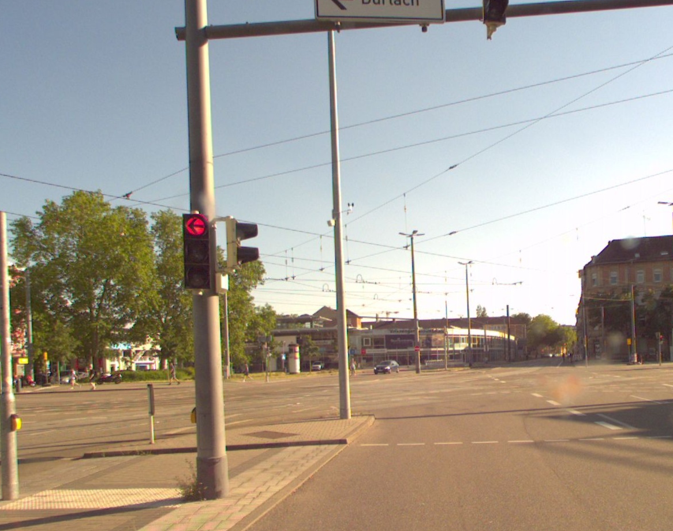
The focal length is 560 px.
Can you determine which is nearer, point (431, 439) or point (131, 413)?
point (431, 439)

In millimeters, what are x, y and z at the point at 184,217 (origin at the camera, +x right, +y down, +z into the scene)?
(-1568, -470, 6597)

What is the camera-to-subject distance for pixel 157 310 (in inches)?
2523

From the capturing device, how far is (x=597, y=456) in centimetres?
791

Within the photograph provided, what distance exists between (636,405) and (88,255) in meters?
57.1

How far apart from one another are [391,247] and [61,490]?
13.9 meters

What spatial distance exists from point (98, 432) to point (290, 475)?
9.06 metres

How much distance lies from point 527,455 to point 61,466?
7.68 metres

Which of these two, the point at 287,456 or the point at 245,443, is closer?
the point at 287,456

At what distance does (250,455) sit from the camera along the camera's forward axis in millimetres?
9260

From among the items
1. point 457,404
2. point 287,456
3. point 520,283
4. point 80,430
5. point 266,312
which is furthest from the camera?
point 266,312

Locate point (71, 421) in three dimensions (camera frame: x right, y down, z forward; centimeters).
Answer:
(-786, 477, 1807)

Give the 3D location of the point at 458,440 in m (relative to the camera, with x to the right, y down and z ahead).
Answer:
(2.35, 3.25, 10.10)

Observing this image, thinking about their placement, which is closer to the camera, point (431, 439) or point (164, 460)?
point (164, 460)

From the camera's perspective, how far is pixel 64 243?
63456 mm

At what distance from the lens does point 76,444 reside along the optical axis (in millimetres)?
12088

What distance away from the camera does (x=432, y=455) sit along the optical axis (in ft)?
28.0

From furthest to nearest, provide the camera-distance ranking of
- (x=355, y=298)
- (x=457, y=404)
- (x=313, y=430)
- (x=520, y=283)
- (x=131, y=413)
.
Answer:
(x=355, y=298), (x=520, y=283), (x=131, y=413), (x=457, y=404), (x=313, y=430)

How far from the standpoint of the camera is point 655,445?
8.57 m

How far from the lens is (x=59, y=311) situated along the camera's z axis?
204ft

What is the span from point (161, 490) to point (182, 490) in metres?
0.42

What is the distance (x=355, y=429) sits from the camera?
1124 centimetres

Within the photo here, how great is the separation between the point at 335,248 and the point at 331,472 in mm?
7503
